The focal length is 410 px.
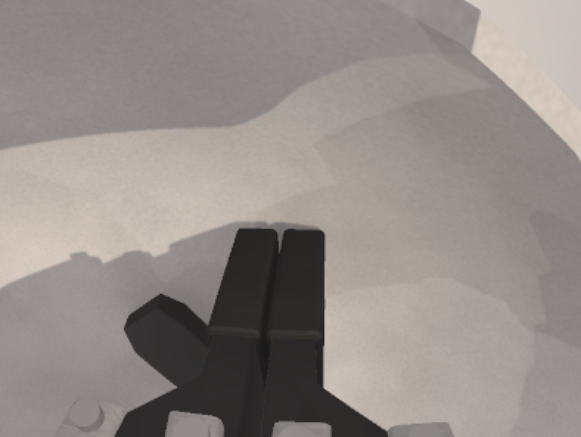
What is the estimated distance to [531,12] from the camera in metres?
0.075

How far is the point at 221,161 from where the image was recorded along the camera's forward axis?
72mm

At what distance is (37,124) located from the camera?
2.33 inches

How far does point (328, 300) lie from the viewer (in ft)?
0.315

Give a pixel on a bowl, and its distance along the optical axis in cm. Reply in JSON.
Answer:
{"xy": [193, 124], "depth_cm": 6.3}

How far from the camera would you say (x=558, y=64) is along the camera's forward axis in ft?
0.264

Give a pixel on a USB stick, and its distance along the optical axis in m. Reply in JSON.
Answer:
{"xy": [168, 338], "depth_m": 0.089}

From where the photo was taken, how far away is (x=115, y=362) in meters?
0.102

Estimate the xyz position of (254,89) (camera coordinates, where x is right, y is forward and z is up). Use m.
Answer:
(-0.005, 0.051, 0.017)

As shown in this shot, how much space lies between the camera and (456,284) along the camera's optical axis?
2.93 inches

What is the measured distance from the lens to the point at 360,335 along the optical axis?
10.1cm
